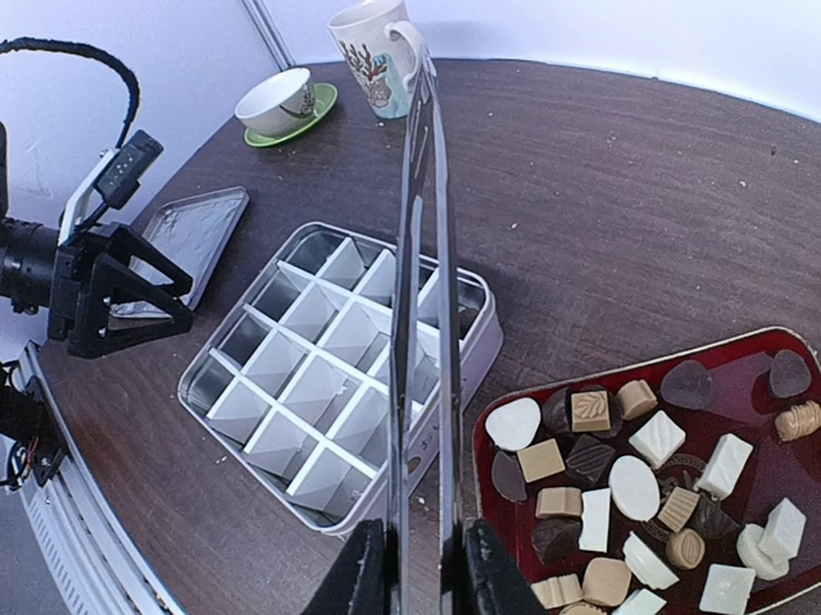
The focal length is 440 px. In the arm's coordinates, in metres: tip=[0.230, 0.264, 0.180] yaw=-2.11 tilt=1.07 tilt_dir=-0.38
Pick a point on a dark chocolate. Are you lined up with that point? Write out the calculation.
Dark chocolate: pixel (557, 534)
Where the gripper would land if lowered vertically: (424, 537)
Error right in the image ≈ 0.031 m
Error up in the image ≈ 0.008 m
Image right, in the arm's axes = (cos(yaw), sin(yaw)) = (cos(-2.11), sin(-2.11)) = (-0.513, -0.858)
Image up, in the arm's axes = (-sin(yaw), cos(yaw)) = (0.858, -0.513)
Move = error right · image right + error up · image up = 0.031 · (-0.513, -0.858) + 0.008 · (0.858, -0.513) = (-0.009, -0.031) m
Target = tip + move = (0.230, 0.264) + (-0.009, -0.031) = (0.221, 0.233) m
Distance to move = √((-0.009)² + (-0.031)²) = 0.032 m
Lined up (within 0.02 m)? 0.032 ≥ 0.02, so no
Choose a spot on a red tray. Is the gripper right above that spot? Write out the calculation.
Red tray: pixel (779, 470)
Where the gripper would land if lowered vertically: (424, 537)
Error right in the image ≈ 0.180 m
Error up in the image ≈ 0.017 m
Image right, in the arm's axes = (cos(yaw), sin(yaw)) = (cos(-2.11), sin(-2.11)) = (-0.513, -0.858)
Image up, in the arm's axes = (-sin(yaw), cos(yaw)) = (0.858, -0.513)
Move = error right · image right + error up · image up = 0.180 · (-0.513, -0.858) + 0.017 · (0.858, -0.513) = (-0.078, -0.163) m
Target = tip + move = (0.230, 0.264) + (-0.078, -0.163) = (0.152, 0.101) m
Distance to move = √((-0.078)² + (-0.163)²) = 0.181 m
Lined up (within 0.02 m)? 0.181 ≥ 0.02, so no
